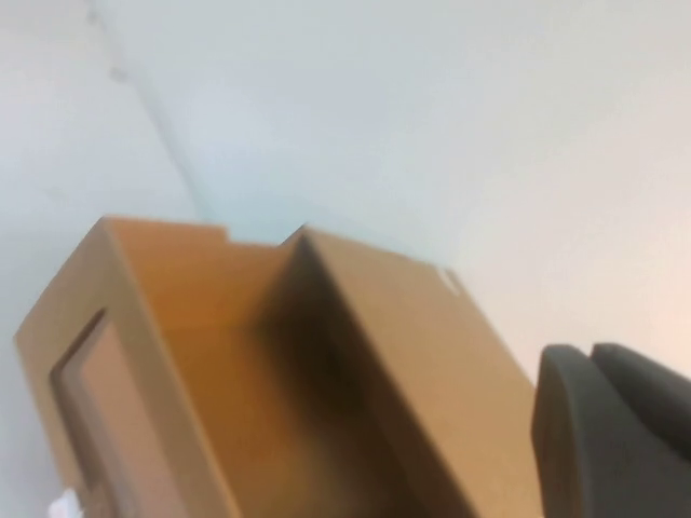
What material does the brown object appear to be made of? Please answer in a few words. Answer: Cardboard, by its appearance
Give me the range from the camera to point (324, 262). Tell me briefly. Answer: Close to 51.7 cm.
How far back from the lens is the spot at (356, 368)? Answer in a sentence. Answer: The camera is 63.6 cm from the spot at (356, 368).
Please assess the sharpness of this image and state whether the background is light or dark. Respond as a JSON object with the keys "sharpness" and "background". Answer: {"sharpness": "blurry", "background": "light"}
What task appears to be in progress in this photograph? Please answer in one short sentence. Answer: The gripper appears to be positioned near an open brown container, possibly to handle it or something inside it, although the exact task is unclear.
